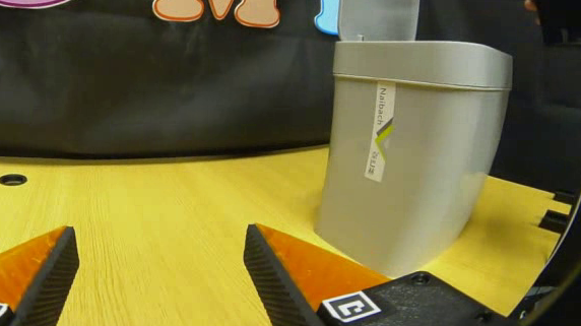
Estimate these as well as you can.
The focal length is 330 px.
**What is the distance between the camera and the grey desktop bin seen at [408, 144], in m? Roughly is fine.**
about 0.31 meters

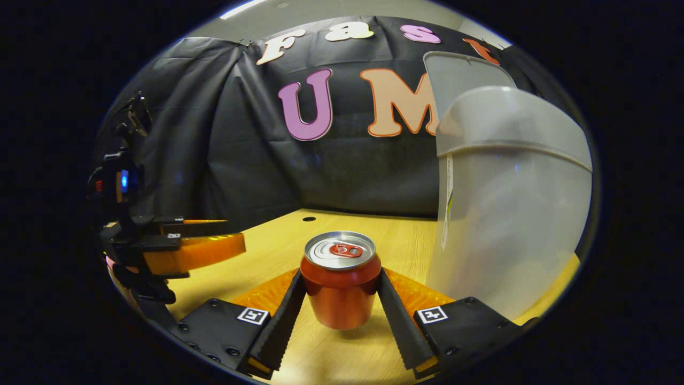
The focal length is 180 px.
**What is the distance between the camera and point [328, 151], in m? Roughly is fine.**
about 0.62 meters

